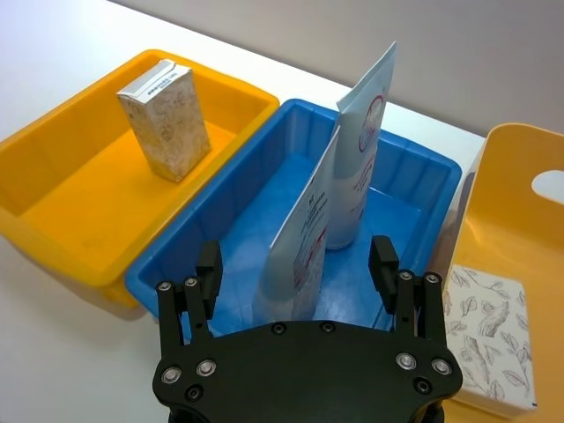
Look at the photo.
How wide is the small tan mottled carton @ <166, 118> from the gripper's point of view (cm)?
It measures about 6.6 cm.
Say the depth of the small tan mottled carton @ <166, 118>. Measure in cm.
Its depth is about 30.3 cm.
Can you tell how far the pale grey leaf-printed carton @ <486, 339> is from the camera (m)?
I'd estimate 0.252 m.
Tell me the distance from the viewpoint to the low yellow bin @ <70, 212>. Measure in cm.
Close to 33.6 cm.
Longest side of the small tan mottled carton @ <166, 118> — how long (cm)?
Probably 10.5 cm.
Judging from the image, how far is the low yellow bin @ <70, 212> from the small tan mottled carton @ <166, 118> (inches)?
They're about 5.5 in apart.
